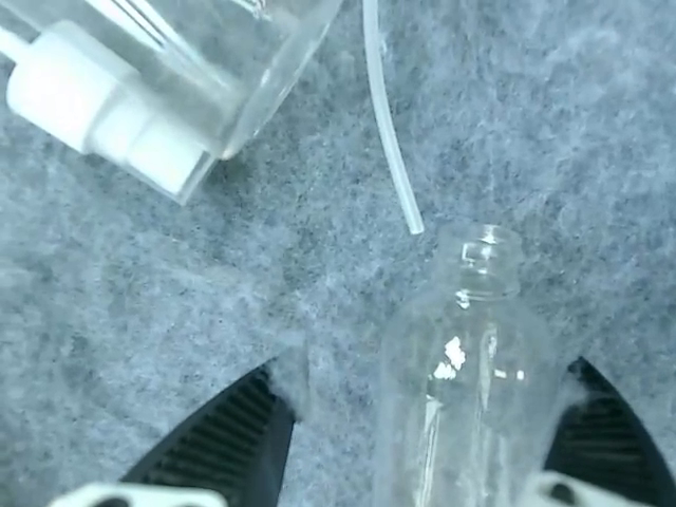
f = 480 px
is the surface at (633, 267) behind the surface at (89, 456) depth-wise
Nope
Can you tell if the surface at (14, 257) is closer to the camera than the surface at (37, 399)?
Yep
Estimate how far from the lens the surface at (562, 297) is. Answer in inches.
4.7 in
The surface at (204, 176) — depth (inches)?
3.9 in
